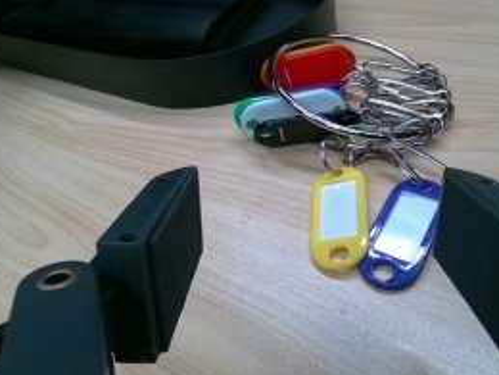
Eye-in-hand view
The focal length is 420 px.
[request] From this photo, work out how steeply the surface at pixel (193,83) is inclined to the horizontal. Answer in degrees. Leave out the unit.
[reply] 88
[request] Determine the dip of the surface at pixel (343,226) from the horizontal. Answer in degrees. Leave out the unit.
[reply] 8
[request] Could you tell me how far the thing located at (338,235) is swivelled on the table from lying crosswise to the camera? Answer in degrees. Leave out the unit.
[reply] 79
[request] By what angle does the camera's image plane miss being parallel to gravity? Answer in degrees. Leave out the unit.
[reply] 44
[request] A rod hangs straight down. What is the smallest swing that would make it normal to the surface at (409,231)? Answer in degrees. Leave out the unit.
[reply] 7
